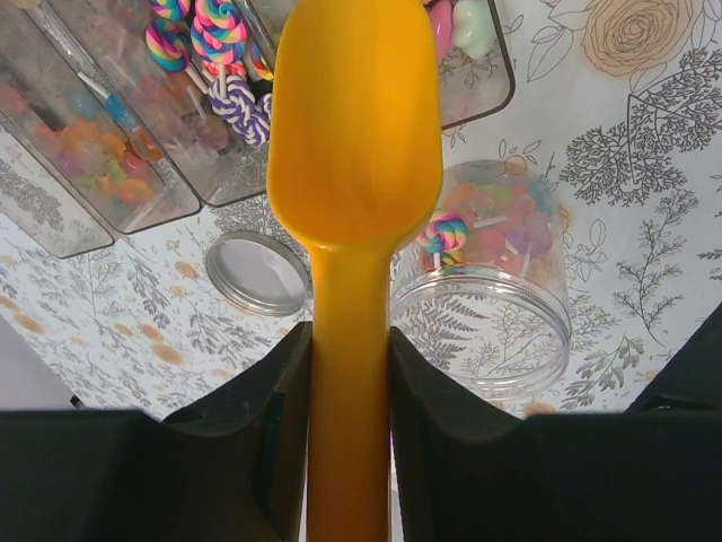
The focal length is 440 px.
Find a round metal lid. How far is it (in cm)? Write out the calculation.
Location: (252, 268)
Edges: (210, 249), (305, 297)
Size in pixels = √((305 - 210)² + (297 - 249)²) = 106 px
Physical size ≈ 8.5 cm
Depth = focal length × physical size / size in pixels = 440 × 8.5 / 106 = 35.3 cm
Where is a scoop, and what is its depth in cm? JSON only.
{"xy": [354, 160], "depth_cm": 12.3}
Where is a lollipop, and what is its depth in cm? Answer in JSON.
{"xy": [169, 45], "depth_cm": 22.1}
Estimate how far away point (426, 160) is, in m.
0.122
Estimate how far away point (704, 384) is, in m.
0.320
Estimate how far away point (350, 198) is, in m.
0.122
